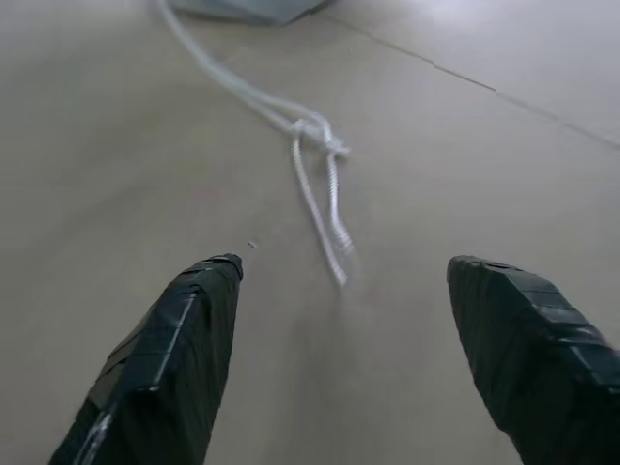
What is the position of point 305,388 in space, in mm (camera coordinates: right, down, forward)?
(0, 50, 122)

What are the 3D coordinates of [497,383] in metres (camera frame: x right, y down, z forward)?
(0.038, 0.029, 0.075)

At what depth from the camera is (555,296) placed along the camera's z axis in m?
0.069

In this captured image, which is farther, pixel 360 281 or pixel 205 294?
pixel 360 281

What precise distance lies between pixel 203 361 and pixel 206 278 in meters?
0.018

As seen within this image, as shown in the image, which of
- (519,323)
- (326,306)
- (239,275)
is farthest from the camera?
(326,306)

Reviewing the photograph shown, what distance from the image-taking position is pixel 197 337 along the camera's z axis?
6.6cm

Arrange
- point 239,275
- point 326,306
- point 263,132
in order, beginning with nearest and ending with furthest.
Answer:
point 239,275 → point 326,306 → point 263,132

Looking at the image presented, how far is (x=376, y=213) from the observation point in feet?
0.581

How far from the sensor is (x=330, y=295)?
15.2 cm

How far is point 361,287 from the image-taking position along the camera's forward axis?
6.06 inches

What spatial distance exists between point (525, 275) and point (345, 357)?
7.3 centimetres

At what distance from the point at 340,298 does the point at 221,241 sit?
58 millimetres

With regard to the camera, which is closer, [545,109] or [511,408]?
[511,408]

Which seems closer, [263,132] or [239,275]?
[239,275]

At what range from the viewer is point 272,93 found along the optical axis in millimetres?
224

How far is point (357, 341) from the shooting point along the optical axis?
137 millimetres

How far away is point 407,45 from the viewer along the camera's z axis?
252mm

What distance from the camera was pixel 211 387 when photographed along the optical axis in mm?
73

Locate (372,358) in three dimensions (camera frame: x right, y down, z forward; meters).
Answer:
(0.023, 0.043, 0.131)

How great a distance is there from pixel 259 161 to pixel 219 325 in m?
0.128

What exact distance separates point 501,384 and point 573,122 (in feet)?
0.691

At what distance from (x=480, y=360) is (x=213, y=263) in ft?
0.211
